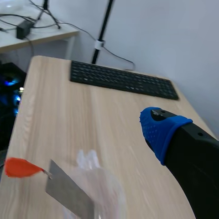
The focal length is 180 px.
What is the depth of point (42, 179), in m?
0.337
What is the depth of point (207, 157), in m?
0.067
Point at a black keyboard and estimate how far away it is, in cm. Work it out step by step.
Location: (123, 80)
Edge pixels: (70, 70), (174, 90)
Span in the image = √((174 - 70)² + (90 - 70)²) = 106 px
Real span ≈ 40.8 cm
Distance from the camera = focal length · real span / span in the image = 180 · 40.8 / 106 = 69.3 cm
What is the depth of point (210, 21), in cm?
61.0
